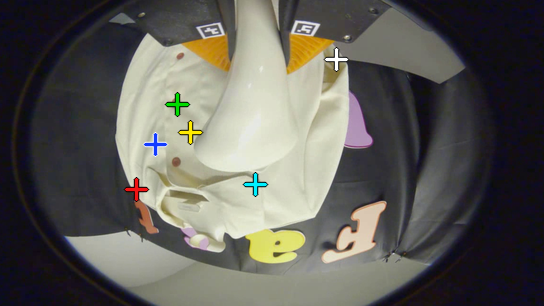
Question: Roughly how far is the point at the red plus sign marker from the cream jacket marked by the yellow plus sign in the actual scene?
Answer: The actual distance between the point at the red plus sign marker and the cream jacket marked by the yellow plus sign is close to 9.3 inches.

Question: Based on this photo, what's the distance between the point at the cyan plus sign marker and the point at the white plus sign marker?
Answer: Measured point to point, the point at the cyan plus sign marker and the point at the white plus sign marker are 8.6 inches apart.

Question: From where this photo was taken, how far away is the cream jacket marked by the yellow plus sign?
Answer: The cream jacket marked by the yellow plus sign appears at a camera distance of 7.3 inches.

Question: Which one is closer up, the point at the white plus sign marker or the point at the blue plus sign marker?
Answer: When the point at the white plus sign marker and the point at the blue plus sign marker are compared by distance to the camera, the closer is the point at the white plus sign marker.

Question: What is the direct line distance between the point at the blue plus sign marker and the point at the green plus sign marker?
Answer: Measured in 3D, the distance from the point at the blue plus sign marker to the point at the green plus sign marker is 3.4 inches.

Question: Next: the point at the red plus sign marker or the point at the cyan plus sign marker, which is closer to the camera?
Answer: Between the point at the red plus sign marker and the point at the cyan plus sign marker, the lens is nearest to the point at the cyan plus sign marker.

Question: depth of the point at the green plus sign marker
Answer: By my estimate, the point at the green plus sign marker is 7.1 inches from the camera.

